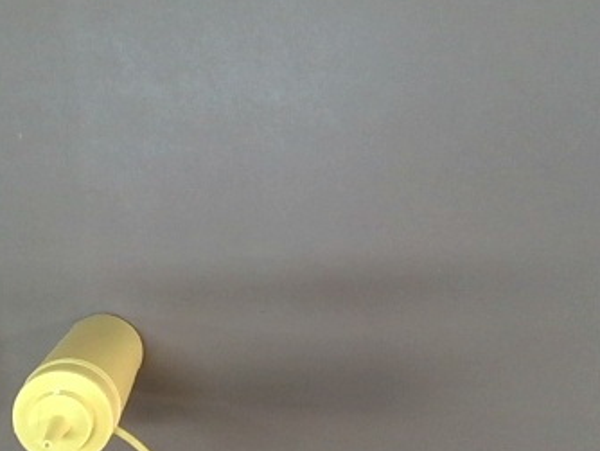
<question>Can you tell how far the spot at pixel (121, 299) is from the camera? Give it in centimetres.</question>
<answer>Maybe 55.9 centimetres.</answer>
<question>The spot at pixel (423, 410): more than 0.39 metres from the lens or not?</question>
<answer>yep</answer>
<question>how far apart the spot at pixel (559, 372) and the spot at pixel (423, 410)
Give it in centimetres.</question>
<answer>The distance is about 11.8 centimetres.</answer>
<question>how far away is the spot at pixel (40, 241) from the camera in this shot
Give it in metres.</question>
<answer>About 0.551 metres.</answer>
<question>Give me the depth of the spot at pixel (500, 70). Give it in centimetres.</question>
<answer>56.8 centimetres.</answer>
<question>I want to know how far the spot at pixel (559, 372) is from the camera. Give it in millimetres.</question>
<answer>That's 595 millimetres.</answer>
